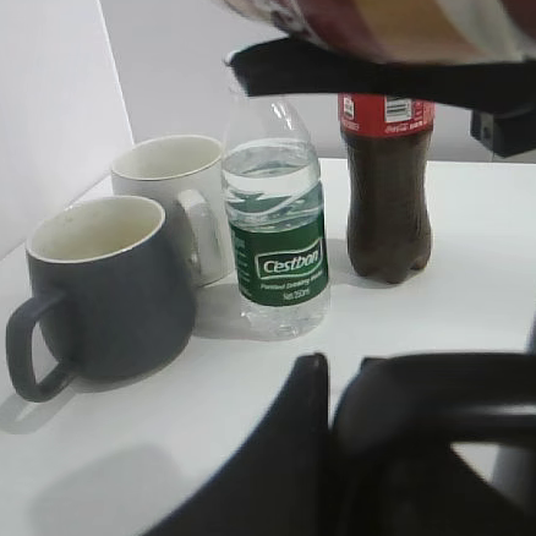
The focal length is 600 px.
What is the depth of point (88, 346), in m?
0.342
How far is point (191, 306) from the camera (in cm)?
38.1
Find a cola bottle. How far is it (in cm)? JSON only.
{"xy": [387, 184], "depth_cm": 39.7}
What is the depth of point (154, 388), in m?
0.354
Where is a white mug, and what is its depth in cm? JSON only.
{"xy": [174, 191], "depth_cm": 40.7}
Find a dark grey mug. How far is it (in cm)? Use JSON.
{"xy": [109, 290], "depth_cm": 32.9}
